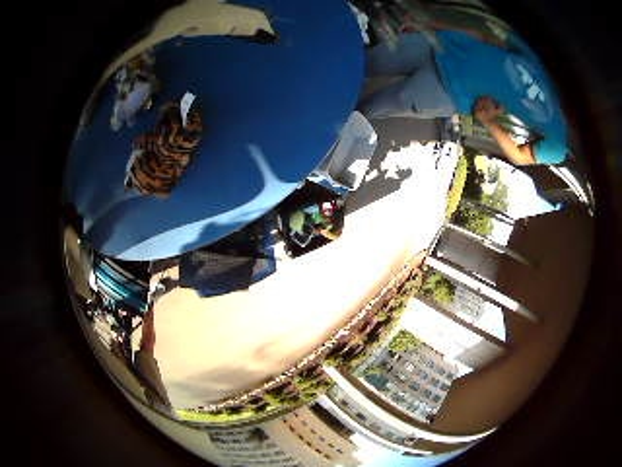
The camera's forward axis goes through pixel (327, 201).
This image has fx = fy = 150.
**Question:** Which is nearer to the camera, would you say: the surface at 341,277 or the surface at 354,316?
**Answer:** Depth-wise, of the surface at 341,277 and the surface at 354,316, the nearer is the surface at 341,277.

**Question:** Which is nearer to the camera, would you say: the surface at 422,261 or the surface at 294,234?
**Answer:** Depth-wise, of the surface at 422,261 and the surface at 294,234, the nearer is the surface at 294,234.

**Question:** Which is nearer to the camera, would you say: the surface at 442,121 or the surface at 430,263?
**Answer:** Depth-wise, of the surface at 442,121 and the surface at 430,263, the nearer is the surface at 442,121.

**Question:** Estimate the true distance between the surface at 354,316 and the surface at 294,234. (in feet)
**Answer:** From the surface at 354,316 to the surface at 294,234 it is 13.7 ft.

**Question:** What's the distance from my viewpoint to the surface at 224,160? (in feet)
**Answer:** From where the picture was taken, the surface at 224,160 is about 0.8 ft away.

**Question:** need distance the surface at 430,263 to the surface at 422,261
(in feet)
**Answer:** The distance of the surface at 430,263 from the surface at 422,261 is about 1.5 ft.

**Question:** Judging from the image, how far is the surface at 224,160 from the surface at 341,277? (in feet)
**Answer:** The actual distance between the surface at 224,160 and the surface at 341,277 is close to 8.2 ft.

